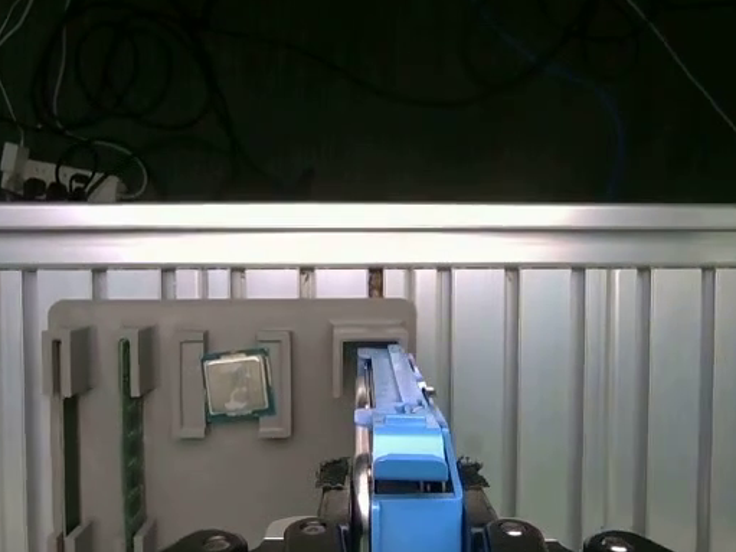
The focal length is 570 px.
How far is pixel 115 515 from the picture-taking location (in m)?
0.32

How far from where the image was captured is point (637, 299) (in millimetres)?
338

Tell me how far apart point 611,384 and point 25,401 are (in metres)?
0.34

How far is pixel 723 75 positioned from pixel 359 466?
1.37 meters

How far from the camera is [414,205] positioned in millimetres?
331

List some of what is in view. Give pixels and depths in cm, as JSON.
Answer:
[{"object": "square metal-capped processor", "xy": [236, 385], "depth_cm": 30.9}, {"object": "dark floor", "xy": [265, 71], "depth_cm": 114.9}]

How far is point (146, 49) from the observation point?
1.14 metres

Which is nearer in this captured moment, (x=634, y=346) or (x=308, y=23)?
(x=634, y=346)

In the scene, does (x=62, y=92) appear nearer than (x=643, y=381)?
No

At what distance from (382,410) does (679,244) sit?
259 mm

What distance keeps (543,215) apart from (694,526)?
21.1 centimetres

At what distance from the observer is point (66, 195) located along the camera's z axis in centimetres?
110.8

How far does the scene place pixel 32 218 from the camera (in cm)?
32.2

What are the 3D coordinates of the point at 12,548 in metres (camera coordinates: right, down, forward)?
(-0.207, 0.158, 0.325)

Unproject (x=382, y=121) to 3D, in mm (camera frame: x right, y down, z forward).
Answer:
(29, -313, 1160)

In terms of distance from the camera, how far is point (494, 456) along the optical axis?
336mm

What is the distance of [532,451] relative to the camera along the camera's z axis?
1.106 ft
